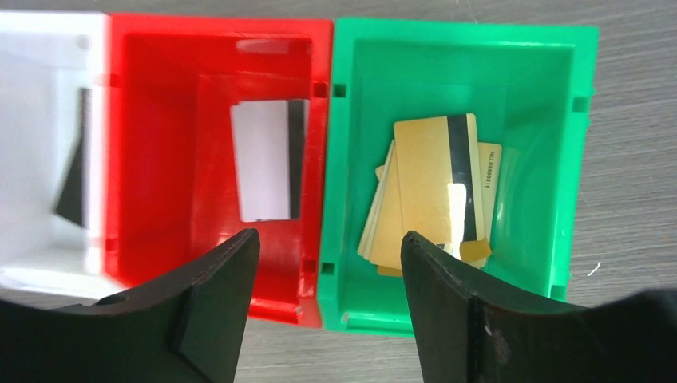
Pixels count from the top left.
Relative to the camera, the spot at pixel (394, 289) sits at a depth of 23 cm.
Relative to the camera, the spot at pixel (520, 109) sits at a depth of 21 cm.
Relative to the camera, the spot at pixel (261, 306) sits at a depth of 22 cm.
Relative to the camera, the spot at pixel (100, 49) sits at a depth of 18 cm.
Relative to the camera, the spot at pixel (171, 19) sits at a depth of 18 cm.
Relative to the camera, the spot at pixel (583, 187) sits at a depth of 23 cm.
